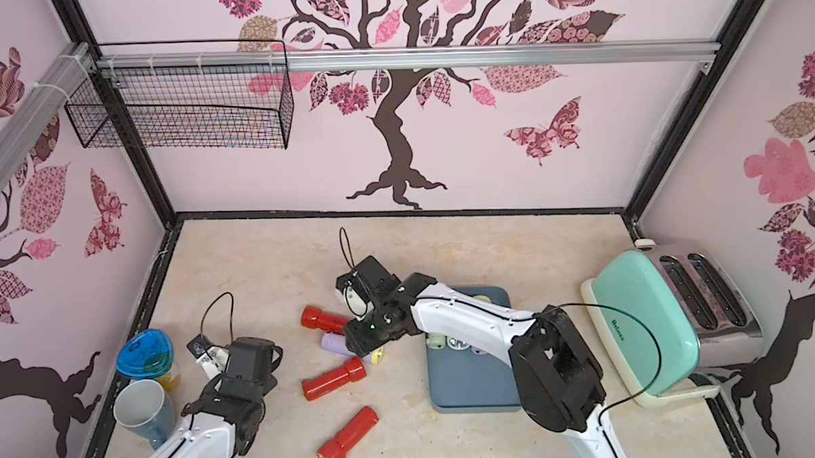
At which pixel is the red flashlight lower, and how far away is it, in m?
(331, 456), 0.822 m
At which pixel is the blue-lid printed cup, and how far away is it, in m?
(147, 353), 0.879 m
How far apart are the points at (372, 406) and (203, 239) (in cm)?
59.8
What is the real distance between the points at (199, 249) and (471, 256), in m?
0.646
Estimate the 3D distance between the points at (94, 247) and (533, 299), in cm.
91.4
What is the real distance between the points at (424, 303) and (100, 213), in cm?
70.9
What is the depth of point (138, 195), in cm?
115.9
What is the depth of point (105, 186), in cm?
100.5
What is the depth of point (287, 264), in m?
1.141
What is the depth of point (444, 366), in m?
0.970
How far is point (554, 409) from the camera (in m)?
0.563
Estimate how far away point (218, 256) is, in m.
1.154
